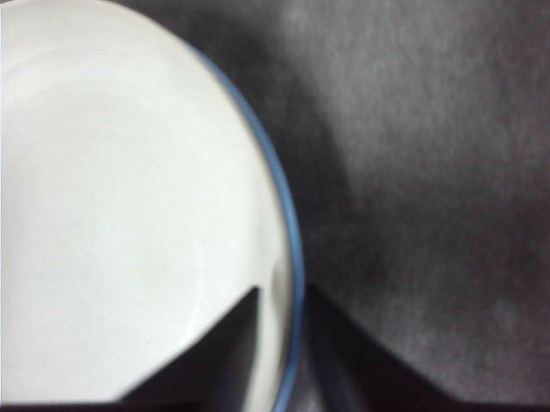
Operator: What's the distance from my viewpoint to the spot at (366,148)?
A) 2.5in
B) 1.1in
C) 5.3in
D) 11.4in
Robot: C) 5.3in
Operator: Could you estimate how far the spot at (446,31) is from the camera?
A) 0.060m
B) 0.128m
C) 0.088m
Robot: B) 0.128m
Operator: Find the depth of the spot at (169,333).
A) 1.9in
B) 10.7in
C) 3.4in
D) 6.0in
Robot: D) 6.0in
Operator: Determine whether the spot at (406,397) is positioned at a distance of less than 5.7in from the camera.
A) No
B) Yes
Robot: B) Yes
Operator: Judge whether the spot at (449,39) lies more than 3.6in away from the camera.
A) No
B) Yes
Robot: B) Yes
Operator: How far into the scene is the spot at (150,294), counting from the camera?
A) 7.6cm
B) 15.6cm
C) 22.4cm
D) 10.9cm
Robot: B) 15.6cm
